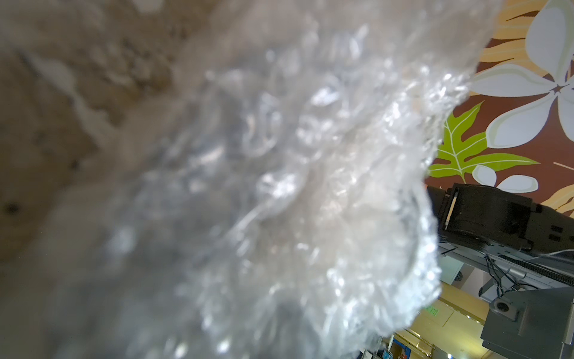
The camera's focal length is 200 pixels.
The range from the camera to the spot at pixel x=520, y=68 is 39 centimetres.
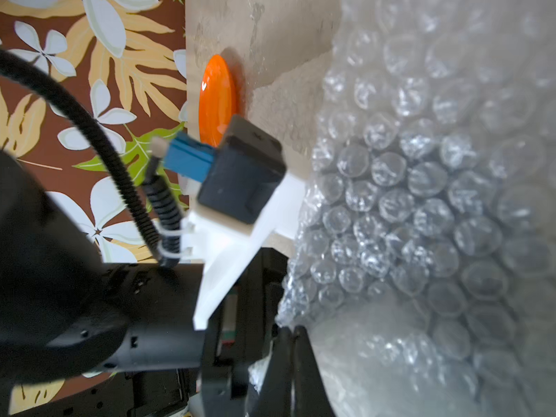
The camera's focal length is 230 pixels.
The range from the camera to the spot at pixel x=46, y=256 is 9 centimetres.
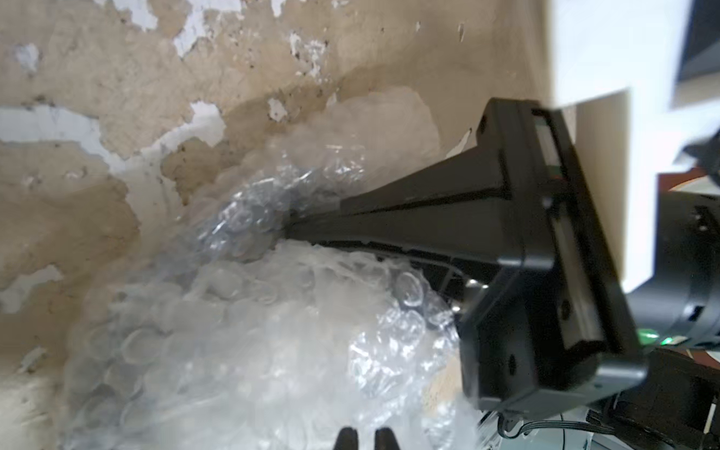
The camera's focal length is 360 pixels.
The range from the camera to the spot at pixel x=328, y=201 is 15 centimetres.
